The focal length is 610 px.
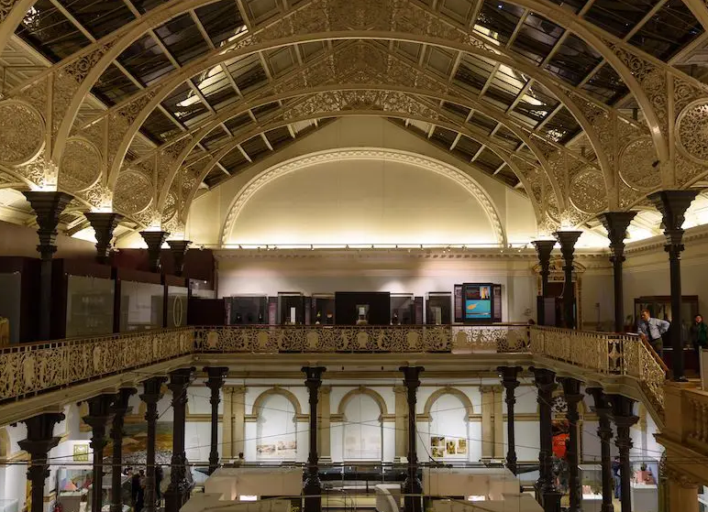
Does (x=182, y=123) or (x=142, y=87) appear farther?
(x=182, y=123)

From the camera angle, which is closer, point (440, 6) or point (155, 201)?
point (440, 6)

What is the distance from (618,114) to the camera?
12.7 meters

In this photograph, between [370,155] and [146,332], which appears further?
[370,155]

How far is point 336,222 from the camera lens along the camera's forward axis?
75.3 ft

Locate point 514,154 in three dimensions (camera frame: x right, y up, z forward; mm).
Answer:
(4937, 3121, 18701)

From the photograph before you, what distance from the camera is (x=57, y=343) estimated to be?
982 cm

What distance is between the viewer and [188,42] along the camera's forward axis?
43.2ft

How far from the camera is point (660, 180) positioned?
11.3 metres

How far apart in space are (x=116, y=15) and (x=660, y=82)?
32.0 feet

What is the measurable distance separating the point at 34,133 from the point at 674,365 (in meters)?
11.7

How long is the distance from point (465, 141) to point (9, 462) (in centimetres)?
1728

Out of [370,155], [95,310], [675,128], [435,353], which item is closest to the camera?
[675,128]

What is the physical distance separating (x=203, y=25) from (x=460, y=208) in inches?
505

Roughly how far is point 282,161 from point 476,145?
7.14 m

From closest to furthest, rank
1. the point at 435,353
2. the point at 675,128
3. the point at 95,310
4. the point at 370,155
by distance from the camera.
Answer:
the point at 675,128 → the point at 95,310 → the point at 435,353 → the point at 370,155

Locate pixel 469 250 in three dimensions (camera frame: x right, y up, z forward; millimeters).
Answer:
(4223, 200, 22361)

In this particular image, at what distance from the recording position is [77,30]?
1087cm

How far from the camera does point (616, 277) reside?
14108mm

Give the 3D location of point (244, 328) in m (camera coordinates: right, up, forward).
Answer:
(-3.06, -2.03, 17.07)

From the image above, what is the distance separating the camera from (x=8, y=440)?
18264mm

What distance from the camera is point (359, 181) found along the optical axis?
2303 cm

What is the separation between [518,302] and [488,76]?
9.90m
